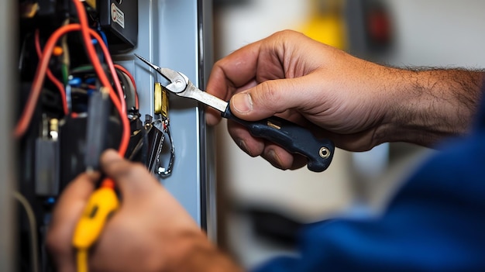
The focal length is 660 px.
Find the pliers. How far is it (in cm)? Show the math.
Location: (260, 127)
Edges: (135, 54), (331, 158)
Size in the image = √((331 − 135)² + (158 − 54)²) = 222 px
Physical size ≈ 19.4 cm
Depth = focal length × physical size / size in the image = 660 × 19.4 / 222 = 57.7 cm
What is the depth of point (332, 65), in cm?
59.9
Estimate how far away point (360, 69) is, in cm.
61.4
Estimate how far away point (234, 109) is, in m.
0.556
